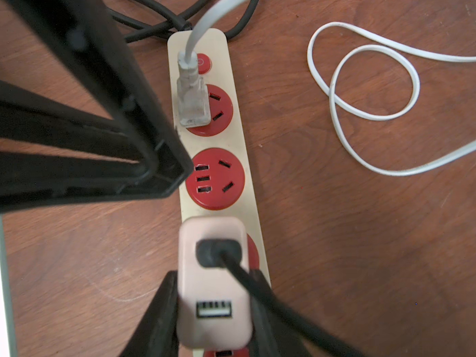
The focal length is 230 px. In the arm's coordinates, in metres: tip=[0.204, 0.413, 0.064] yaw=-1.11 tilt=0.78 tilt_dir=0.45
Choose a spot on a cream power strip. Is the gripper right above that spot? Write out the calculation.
Cream power strip: pixel (214, 192)
Where the gripper would land: (217, 285)
Gap right in the image ≈ -0.001 m
Gap up in the image ≈ 0.040 m
Image right, in the arm's axes = (cos(yaw), sin(yaw)) = (cos(-1.11), sin(-1.11)) = (0.445, -0.896)
Image up, in the arm's axes = (-sin(yaw), cos(yaw)) = (0.896, 0.445)
Move = gap right × image right + gap up × image up = -0.001 × (0.445, -0.896) + 0.040 × (0.896, 0.445) = (0.035, 0.019) m
Goal = tip + move = (0.204, 0.413) + (0.035, 0.019) = (0.239, 0.432) m
Distance to move = √(0.035² + 0.019²) = 0.040 m
Lined up (within 0.02 m)? 0.040 ≥ 0.02, so no
